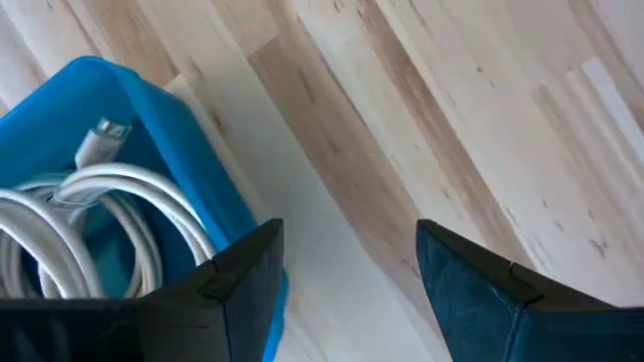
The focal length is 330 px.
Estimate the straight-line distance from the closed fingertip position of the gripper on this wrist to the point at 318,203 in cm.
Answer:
11.3

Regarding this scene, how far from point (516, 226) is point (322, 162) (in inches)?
5.14

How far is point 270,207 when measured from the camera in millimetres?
227

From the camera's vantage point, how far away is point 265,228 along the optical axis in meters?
0.097

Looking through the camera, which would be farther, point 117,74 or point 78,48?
point 78,48

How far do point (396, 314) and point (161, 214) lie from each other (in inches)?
7.08

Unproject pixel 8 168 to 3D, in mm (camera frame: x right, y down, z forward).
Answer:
(-204, -10, 208)

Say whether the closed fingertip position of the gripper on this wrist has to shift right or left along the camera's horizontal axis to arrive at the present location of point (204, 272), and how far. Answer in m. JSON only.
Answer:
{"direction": "left", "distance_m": 0.035}

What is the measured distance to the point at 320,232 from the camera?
0.224m

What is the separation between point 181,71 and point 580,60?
0.825 ft

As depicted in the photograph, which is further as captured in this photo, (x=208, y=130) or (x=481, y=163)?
(x=208, y=130)

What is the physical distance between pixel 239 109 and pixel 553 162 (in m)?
0.203

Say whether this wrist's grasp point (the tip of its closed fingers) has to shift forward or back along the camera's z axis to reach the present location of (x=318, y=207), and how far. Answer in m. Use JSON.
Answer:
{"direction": "forward", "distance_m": 0.112}

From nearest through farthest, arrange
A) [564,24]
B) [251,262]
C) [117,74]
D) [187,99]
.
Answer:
[251,262] < [117,74] < [564,24] < [187,99]

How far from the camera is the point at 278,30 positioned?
21.2cm

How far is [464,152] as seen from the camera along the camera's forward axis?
0.204 meters

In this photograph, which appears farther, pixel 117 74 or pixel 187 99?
pixel 187 99

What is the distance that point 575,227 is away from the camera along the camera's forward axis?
20.0 centimetres

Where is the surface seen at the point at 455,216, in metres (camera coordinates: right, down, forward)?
(0.084, 0.021, 0.209)

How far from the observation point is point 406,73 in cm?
20.4

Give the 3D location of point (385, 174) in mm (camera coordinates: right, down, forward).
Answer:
(40, -7, 213)

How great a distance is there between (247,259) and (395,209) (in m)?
0.154

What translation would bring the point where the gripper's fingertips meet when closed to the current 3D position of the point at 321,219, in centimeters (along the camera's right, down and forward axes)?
(-1.2, 0.5, 11.3)

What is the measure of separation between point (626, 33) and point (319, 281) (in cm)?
23.7

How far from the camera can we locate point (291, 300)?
0.763 ft

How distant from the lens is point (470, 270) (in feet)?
0.244

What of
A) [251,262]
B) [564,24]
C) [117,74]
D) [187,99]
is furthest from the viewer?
[187,99]
